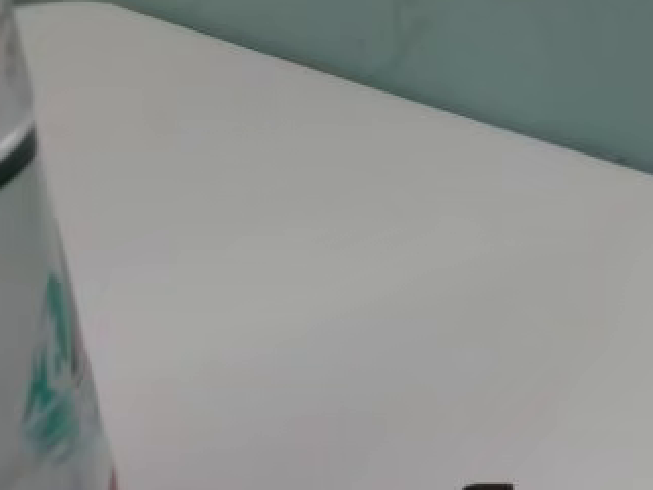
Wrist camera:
Input: Judge whether pixel column 78, row 486 lies more than 31 cm away from the camera. Answer in JSON.
Output: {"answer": false}
Input: What's the camera's distance to pixel column 354, row 74, in centimeters? Answer in JSON.
Output: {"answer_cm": 61.1}
Input: depth of pixel column 82, row 74
Report lengths in centimeters. Answer in JSON.
Output: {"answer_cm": 67.9}
